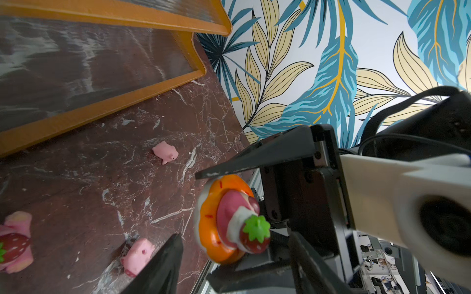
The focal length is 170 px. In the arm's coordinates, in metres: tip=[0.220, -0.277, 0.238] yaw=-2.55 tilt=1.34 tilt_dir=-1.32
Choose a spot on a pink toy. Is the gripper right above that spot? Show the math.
Pink toy: pixel (229, 219)
Going straight down, the gripper lands at: (235, 239)
Gap right in the image ~ -0.009 m
Gap up in the image ~ 0.008 m
Image right, in the arm's axes = (cos(yaw), sin(yaw)) = (cos(-2.55), sin(-2.55)) = (-0.830, -0.558)
Image up, in the arm's axes = (-sin(yaw), cos(yaw)) = (0.558, -0.830)
Move = gap right * image right + gap up * image up = -0.009 * (-0.830, -0.558) + 0.008 * (0.558, -0.830) = (0.012, -0.002) m
Goal = tip + move = (0.220, -0.277) + (0.012, -0.002) = (0.232, -0.279) m
Length of the move = sqrt(0.012**2 + (-0.002)**2) = 0.012 m
Lined up (within 0.02 m)? 0.012 < 0.02, so yes
